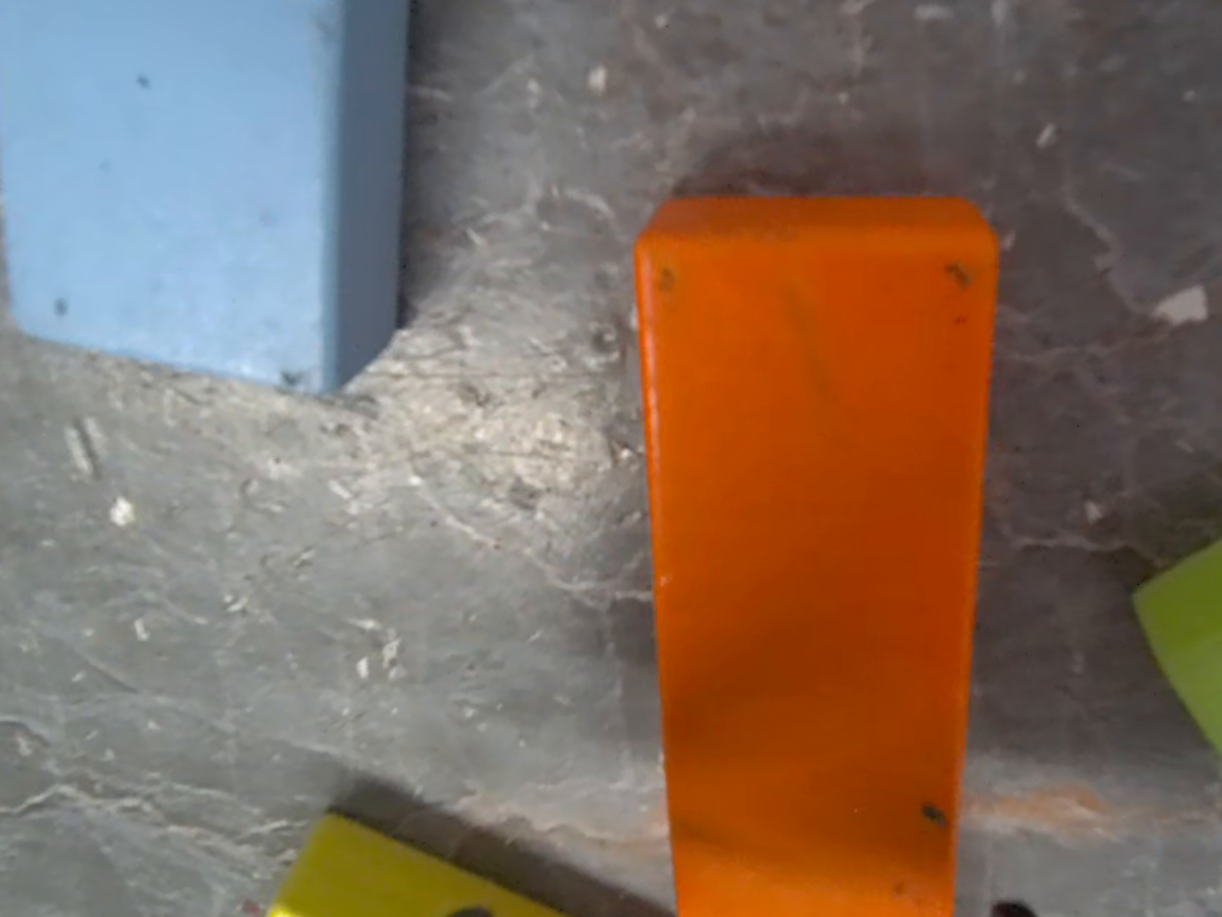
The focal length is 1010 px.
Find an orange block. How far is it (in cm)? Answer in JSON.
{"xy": [815, 306], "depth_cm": 8.1}
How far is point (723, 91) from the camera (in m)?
0.091
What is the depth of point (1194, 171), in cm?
9.0
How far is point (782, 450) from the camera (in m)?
0.086
